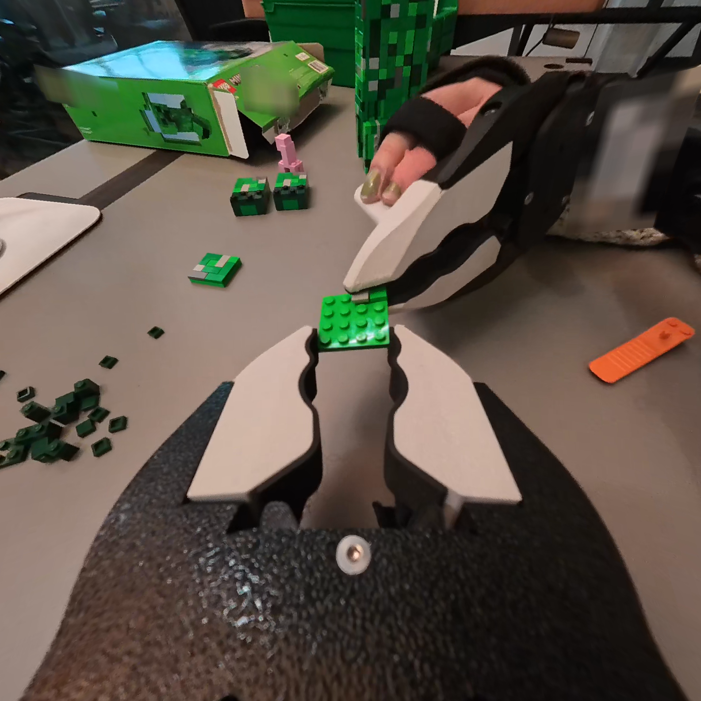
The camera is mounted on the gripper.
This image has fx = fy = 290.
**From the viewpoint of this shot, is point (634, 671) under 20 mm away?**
No.

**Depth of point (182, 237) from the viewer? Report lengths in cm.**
29.0 cm.

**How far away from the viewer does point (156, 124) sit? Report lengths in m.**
0.387 m.

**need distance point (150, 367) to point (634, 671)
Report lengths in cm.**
24.0 cm.

